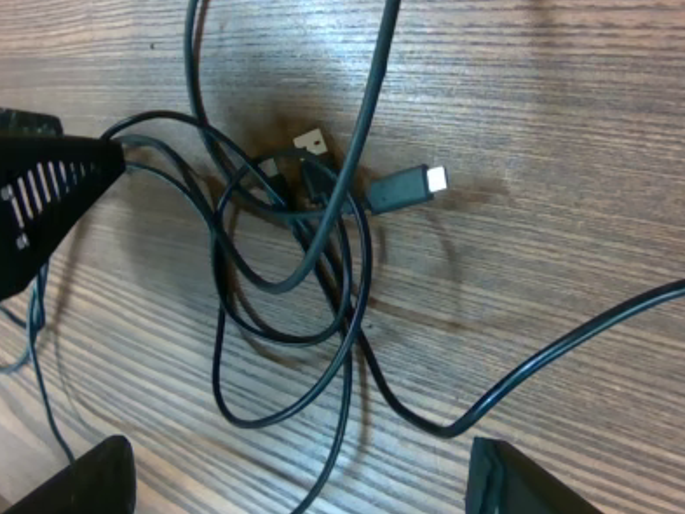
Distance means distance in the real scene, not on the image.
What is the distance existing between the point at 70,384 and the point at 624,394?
1.037 ft

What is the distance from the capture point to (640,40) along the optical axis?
17.1 cm

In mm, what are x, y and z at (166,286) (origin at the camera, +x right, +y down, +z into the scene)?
(-93, 16, 292)

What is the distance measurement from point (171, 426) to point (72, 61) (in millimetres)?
214

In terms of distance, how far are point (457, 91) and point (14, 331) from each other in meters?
0.345

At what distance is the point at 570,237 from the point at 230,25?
0.170m

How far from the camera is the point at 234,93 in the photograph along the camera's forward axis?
254mm

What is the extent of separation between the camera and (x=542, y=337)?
195 millimetres

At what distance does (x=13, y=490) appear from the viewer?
1.353 feet

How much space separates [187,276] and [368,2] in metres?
0.154

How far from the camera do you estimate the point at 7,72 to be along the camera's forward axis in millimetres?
352

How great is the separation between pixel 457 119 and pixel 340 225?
0.061 m

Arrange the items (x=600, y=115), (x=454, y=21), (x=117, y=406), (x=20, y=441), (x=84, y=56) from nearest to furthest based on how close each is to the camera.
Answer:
(x=600, y=115) < (x=454, y=21) < (x=84, y=56) < (x=117, y=406) < (x=20, y=441)

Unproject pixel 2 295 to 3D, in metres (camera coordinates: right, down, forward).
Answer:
(-0.129, 0.015, 0.207)

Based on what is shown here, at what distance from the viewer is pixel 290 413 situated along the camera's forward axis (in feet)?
0.817

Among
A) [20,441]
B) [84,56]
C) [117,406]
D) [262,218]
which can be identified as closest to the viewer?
[262,218]

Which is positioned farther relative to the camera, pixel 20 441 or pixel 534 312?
pixel 20 441

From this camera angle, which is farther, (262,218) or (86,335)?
(86,335)

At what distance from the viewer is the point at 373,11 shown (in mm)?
214

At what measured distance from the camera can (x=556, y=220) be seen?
0.188 m

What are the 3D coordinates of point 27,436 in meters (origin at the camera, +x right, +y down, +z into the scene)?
(-0.227, 0.129, 0.391)

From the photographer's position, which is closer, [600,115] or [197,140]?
[600,115]

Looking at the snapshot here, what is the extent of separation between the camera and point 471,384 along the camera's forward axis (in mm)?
210
